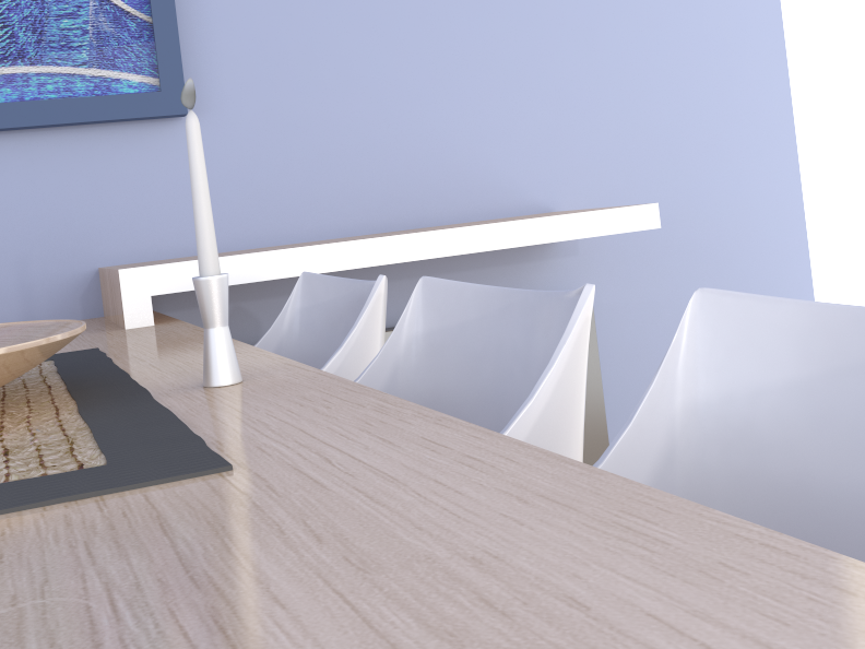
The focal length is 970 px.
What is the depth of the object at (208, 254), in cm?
109.6
